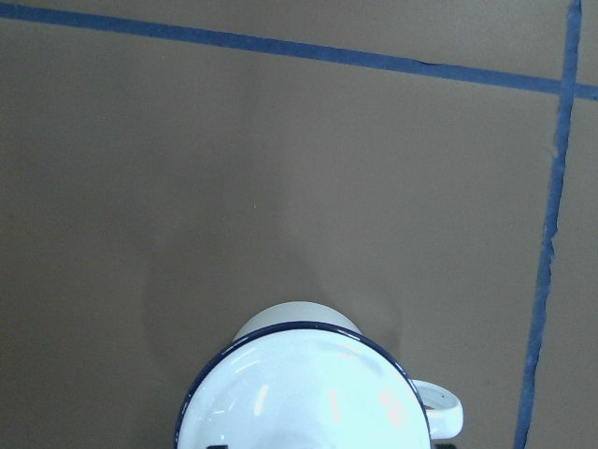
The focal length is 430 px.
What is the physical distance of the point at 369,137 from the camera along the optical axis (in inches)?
11.30

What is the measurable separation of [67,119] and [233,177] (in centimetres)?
11.4

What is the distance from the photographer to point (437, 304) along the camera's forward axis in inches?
11.28

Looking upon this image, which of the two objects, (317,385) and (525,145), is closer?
(317,385)

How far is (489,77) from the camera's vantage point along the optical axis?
28.9 centimetres

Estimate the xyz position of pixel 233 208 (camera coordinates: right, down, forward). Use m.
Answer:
(-0.043, -0.012, 0.285)

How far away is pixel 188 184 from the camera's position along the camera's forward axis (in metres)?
0.28

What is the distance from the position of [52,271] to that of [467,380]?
280 millimetres

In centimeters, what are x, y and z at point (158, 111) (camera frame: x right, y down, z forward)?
(-9.2, -7.5, 28.4)

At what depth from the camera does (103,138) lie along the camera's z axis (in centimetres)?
28.4

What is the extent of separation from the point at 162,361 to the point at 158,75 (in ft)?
0.61

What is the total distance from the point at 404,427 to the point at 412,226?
14.0 centimetres

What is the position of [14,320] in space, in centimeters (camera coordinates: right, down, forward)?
(-18.5, 6.0, 28.0)

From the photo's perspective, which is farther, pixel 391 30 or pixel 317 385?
pixel 391 30

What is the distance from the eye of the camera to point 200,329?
0.28 meters

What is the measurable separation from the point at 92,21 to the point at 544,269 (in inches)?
13.37

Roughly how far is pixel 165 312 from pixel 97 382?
63 millimetres

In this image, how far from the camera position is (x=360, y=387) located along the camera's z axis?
0.578ft

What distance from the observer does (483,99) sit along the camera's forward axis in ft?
0.95

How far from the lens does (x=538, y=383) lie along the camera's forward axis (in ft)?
0.94
